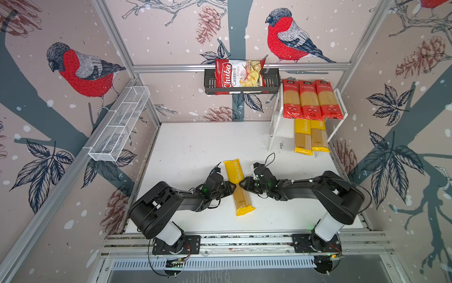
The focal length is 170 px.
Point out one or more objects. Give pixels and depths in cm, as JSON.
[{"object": "red cassava chips bag", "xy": [246, 73], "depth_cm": 88.6}]
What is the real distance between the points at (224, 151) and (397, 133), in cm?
81.6
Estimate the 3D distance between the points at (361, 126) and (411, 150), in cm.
27.0
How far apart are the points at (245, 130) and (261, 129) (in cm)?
13.9
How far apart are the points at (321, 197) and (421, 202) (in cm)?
45.0
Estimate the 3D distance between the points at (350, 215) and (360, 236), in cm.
50.1
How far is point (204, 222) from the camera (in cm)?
81.2
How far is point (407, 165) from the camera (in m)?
0.657
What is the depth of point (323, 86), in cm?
90.2
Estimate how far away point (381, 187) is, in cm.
77.9
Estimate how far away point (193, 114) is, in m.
1.228
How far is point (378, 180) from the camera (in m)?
0.791
